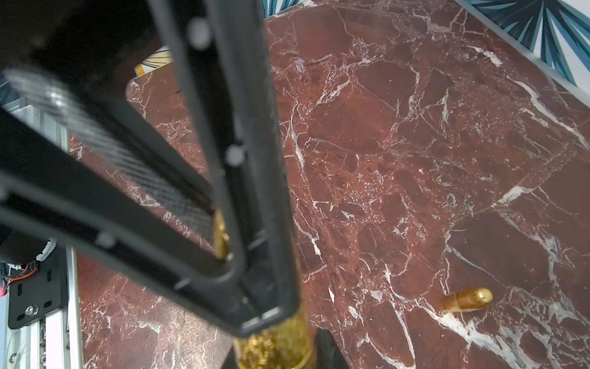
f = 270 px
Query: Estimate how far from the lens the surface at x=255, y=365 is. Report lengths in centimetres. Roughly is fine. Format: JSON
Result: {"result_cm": 6}
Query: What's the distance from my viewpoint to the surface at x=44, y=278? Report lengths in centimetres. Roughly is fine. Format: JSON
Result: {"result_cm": 35}
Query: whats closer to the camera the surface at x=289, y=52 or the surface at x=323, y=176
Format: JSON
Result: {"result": "surface at x=323, y=176"}
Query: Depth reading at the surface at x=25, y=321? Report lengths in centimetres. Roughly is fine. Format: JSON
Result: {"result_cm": 33}
